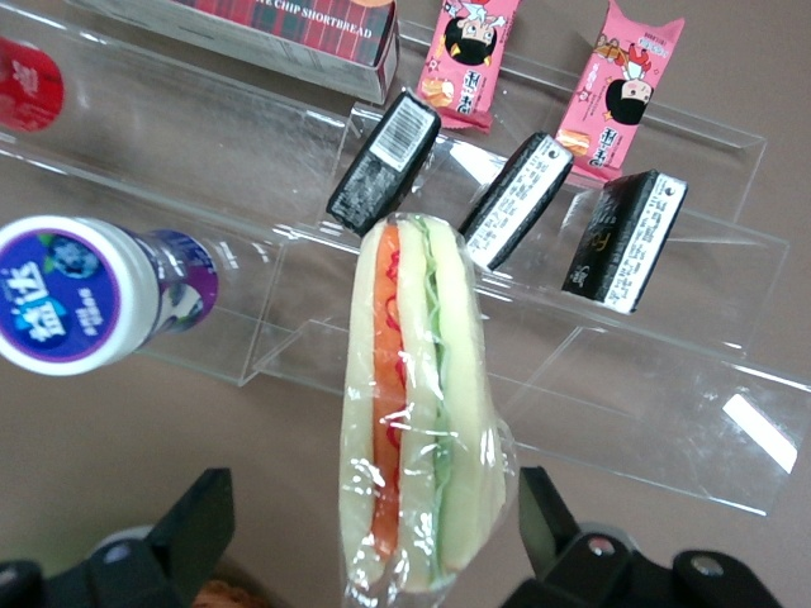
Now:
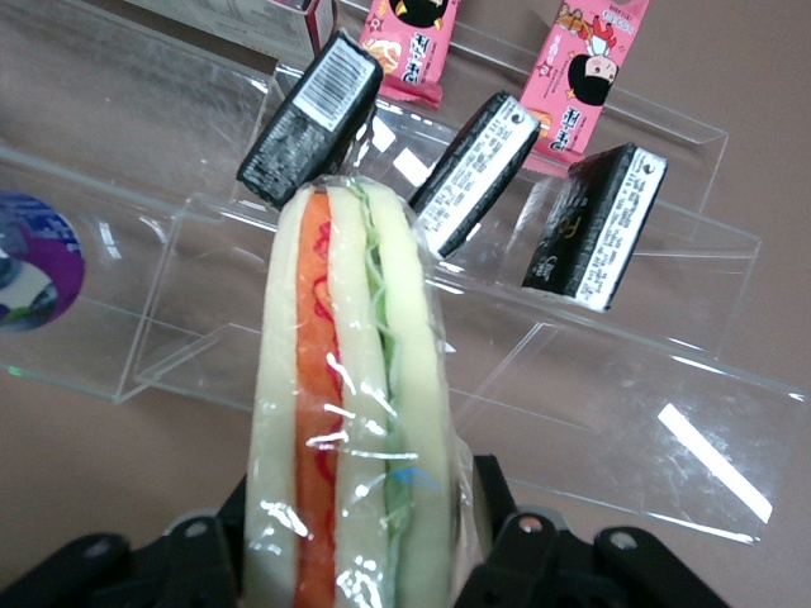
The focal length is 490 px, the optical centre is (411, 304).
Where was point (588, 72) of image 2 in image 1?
[624, 95]
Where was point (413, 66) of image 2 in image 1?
[466, 99]
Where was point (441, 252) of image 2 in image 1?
[490, 266]
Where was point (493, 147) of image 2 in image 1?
[533, 179]
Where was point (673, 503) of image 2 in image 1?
[691, 477]
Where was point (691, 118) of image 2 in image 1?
[731, 124]
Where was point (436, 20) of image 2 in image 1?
[486, 58]
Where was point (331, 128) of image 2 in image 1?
[400, 169]
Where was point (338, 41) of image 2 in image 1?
[405, 98]
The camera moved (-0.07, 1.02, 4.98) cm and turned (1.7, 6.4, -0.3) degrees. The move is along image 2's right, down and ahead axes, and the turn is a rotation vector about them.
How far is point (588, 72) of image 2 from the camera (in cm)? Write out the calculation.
Match in image 1: (624, 95)
Lens distortion: small
With the camera's turn undone = (624, 95) rotated by (-1.7, -6.4, 0.3) degrees = (561, 121)
Disparity in y = 121 - 72 = 49 px
Pixels from centre = 121 - 304 = -183 px
Depth = (focal length * move down - pixels from centre * move ahead) / disparity = (490 * 1.02 - (-183) * 4.98) / 49 = (499.8 - (-911.34)) / 49 = 1411.14 / 49 = 28.8 cm
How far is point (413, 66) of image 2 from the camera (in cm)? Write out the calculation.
Match in image 1: (466, 99)
Lens distortion: small
With the camera's turn undone = (466, 99) rotated by (-1.7, -6.4, 0.3) degrees = (412, 117)
Disparity in y = 117 - 66 = 51 px
Pixels from centre = 117 - 304 = -187 px
Depth = (focal length * move down - pixels from centre * move ahead) / disparity = (490 * 1.02 - (-187) * 4.98) / 51 = (499.8 - (-931.26)) / 51 = 1431.06 / 51 = 28.1 cm
